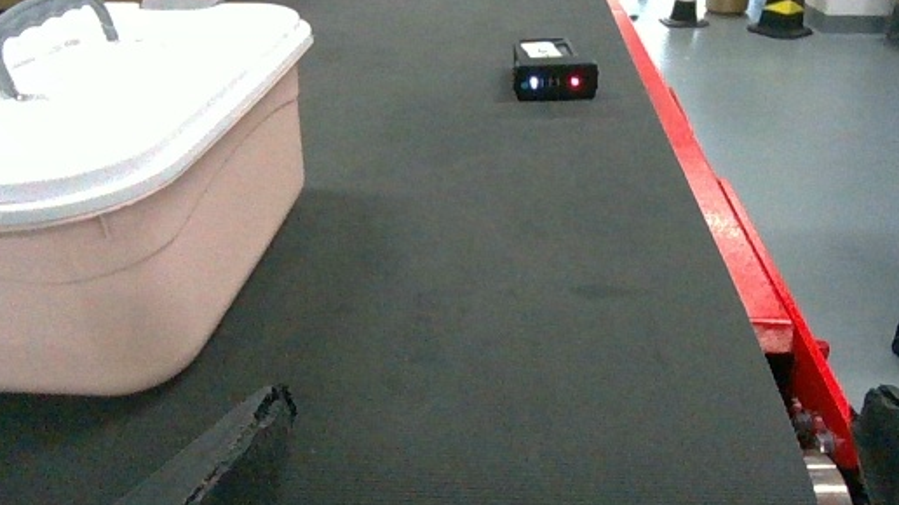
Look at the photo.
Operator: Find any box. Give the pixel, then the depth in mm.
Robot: (94, 286), 338mm
